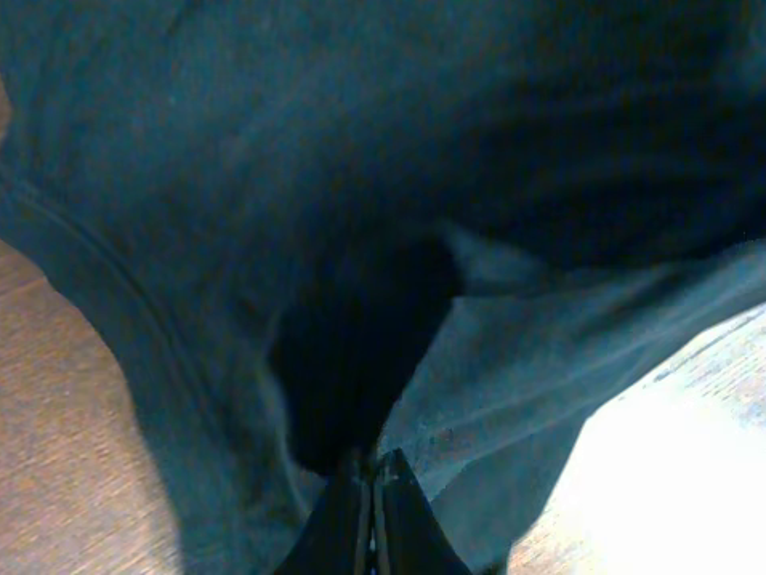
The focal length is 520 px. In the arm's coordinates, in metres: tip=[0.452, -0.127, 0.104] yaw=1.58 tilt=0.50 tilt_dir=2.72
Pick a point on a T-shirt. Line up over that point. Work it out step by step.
T-shirt: at (388, 213)
Where the gripper would land: (311, 370)
Error right in the image ≈ 0.031 m
Error up in the image ≈ 0.063 m
Image right, in the arm's axes = (cos(yaw), sin(yaw)) = (cos(1.58), sin(1.58)) = (-0.009, 1.000)
Image up, in the arm's axes = (-sin(yaw), cos(yaw)) = (-1.000, -0.009)
Move = error right · image right + error up · image up = 0.031 · (-0.009, 1.000) + 0.063 · (-1.000, -0.009) = (-0.063, 0.030) m
New position = tip + move = (0.452, -0.127) + (-0.063, 0.030) = (0.389, -0.097) m
Distance to move = √((-0.063)² + 0.030²) = 0.070 m
Already lined up (within 0.02 m)? 0.070 ≥ 0.02, so no
